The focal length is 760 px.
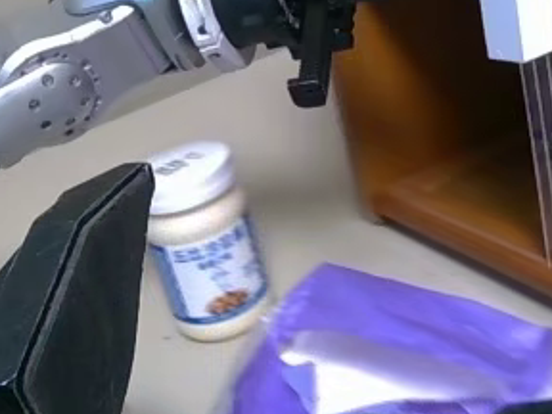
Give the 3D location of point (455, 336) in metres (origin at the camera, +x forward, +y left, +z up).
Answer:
(0.286, -0.066, -0.047)

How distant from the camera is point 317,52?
0.284m

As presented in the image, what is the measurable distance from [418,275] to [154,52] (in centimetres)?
19.1

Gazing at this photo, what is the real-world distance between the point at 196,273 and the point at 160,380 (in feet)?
0.175

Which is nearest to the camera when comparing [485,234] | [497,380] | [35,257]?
[35,257]

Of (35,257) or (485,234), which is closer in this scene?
(35,257)

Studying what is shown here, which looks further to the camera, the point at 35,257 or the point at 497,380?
the point at 497,380

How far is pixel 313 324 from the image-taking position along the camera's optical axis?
1.022 ft

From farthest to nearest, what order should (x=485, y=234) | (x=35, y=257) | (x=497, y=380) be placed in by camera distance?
(x=485, y=234) → (x=497, y=380) → (x=35, y=257)

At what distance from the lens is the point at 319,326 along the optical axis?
310 mm

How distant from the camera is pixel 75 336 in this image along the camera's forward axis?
0.078 m

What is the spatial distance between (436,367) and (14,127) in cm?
18.2

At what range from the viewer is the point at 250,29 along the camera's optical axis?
11.83 inches

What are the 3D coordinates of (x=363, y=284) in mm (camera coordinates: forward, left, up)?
(317, -36, -31)

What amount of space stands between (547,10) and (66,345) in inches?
9.77

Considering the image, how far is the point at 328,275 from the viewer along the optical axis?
0.326 meters

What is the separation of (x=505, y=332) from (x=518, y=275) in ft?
0.261

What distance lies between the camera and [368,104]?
42.7cm

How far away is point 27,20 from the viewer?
29.7 cm

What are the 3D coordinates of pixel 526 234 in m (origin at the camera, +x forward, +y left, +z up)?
(0.373, -0.121, -0.013)

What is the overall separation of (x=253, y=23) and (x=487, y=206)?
7.18 inches

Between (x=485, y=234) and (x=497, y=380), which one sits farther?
(x=485, y=234)

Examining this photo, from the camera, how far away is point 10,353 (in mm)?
70
